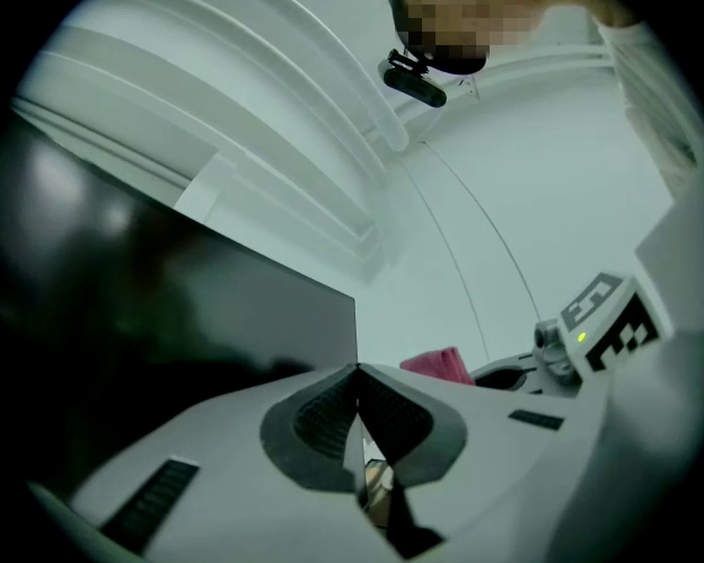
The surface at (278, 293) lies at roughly 0.160 m from the camera.
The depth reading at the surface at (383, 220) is 1.263 m.
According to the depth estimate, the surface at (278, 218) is 0.641 m from the camera.
